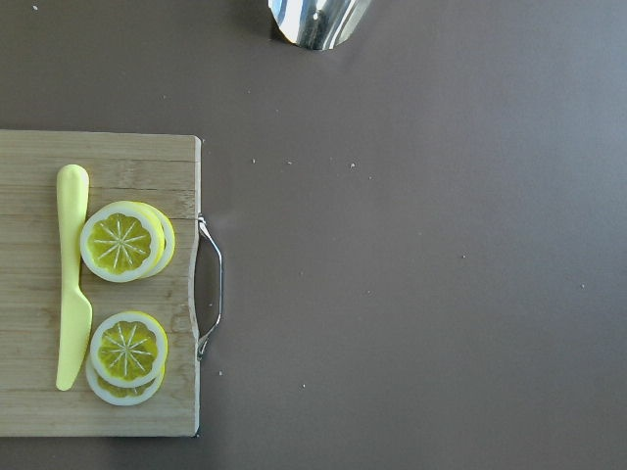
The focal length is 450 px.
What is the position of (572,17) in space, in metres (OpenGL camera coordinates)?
(0.217, 0.183, -0.380)

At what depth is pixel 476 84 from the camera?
0.378m

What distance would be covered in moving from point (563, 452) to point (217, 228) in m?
0.362

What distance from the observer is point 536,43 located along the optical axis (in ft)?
1.244

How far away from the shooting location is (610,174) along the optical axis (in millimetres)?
389

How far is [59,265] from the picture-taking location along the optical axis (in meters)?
0.348

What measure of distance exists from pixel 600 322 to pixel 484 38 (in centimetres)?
26.5

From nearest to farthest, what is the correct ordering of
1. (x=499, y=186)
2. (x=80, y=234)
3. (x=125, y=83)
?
1. (x=80, y=234)
2. (x=125, y=83)
3. (x=499, y=186)

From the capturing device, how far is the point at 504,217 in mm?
386

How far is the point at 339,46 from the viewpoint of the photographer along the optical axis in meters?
0.370

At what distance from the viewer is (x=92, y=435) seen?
1.174 ft

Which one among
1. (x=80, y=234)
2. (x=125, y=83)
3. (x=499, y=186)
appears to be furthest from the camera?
(x=499, y=186)

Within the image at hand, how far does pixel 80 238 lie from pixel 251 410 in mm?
194

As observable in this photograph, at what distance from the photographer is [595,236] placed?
15.40 inches

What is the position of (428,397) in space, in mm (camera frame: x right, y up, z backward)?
(98, -141, -390)

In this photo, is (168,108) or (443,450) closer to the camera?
(168,108)

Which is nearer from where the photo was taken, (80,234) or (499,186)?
(80,234)

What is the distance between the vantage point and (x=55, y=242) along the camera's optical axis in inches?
13.65

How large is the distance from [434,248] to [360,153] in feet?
0.334

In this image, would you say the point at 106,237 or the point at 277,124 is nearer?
the point at 106,237

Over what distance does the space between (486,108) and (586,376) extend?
25.1 centimetres

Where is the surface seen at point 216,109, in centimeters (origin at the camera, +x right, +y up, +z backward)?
(-8.0, 10.1, -36.6)

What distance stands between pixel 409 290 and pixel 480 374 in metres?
0.097
